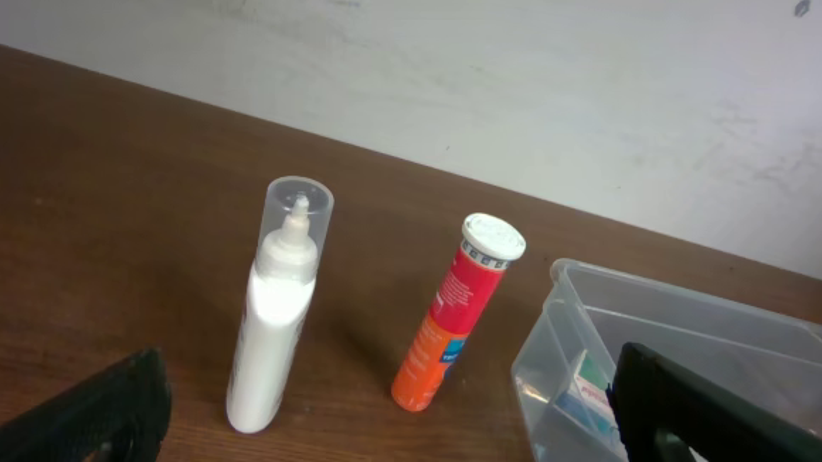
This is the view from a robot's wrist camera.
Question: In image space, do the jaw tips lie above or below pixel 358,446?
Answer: The jaw tips appear above pixel 358,446 in the camera image.

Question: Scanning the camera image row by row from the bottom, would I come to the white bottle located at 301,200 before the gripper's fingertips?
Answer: No.

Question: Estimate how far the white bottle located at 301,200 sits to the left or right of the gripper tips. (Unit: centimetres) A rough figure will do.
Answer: Close to 4 cm left.

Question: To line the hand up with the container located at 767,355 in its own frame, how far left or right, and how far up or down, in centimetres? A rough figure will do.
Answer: Move the gripper 29 cm right and 19 cm down.

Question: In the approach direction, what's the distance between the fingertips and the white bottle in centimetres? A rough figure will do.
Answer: 11 cm from the fingertips.

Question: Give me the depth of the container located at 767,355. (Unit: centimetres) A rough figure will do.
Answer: I'd say 36 cm.

